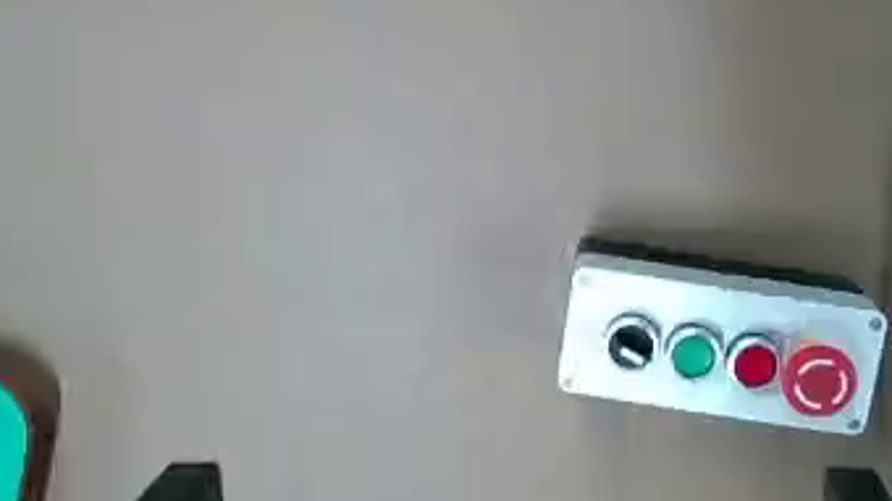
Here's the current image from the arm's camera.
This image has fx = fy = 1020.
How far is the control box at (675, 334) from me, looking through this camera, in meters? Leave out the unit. 0.540
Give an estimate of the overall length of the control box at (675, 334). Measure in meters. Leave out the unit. 0.169
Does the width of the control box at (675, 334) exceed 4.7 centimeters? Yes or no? yes
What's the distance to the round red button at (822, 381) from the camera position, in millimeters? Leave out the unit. 527
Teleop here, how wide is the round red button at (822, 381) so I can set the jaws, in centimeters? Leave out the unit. 3.8
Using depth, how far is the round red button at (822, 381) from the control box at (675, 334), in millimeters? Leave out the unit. 79
